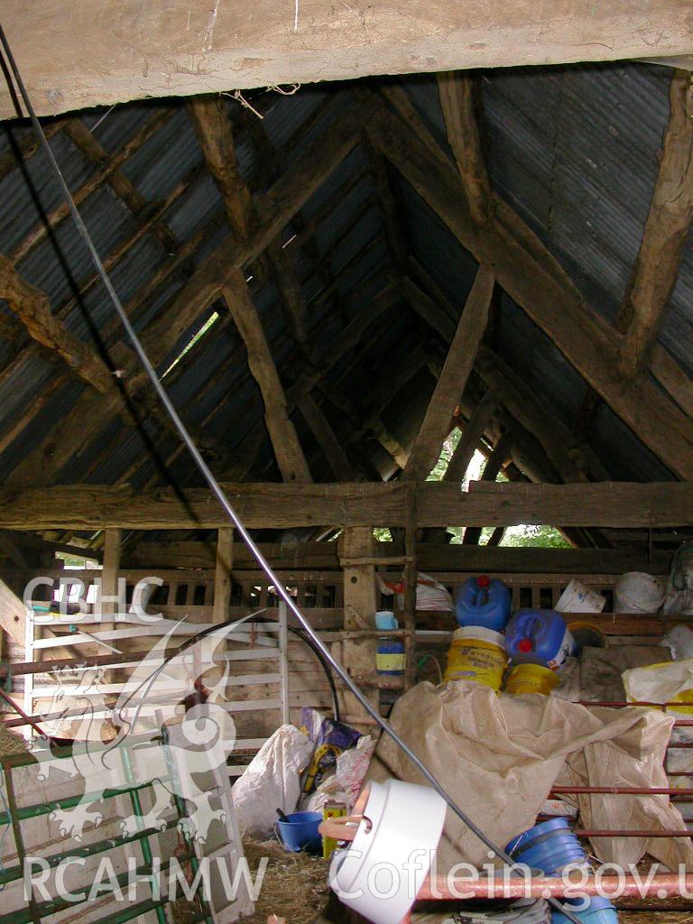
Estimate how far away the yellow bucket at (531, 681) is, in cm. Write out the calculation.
Edge pixels: (505, 679), (559, 679)
Actual size ≈ 35.2 cm
Size in pixels = 559 - 505 = 54 px
Focal length ≈ 860 px
Distance = focal length * actual size / size in pixels = 860 * 35.2 / 54 = 560.6 cm
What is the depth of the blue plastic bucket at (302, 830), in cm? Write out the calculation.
Edge pixels: (276, 833), (319, 833)
Actual size ≈ 24.5 cm
Size in pixels = 319 - 276 = 43 px
Distance = focal length * actual size / size in pixels = 860 * 24.5 / 43 = 490.0 cm
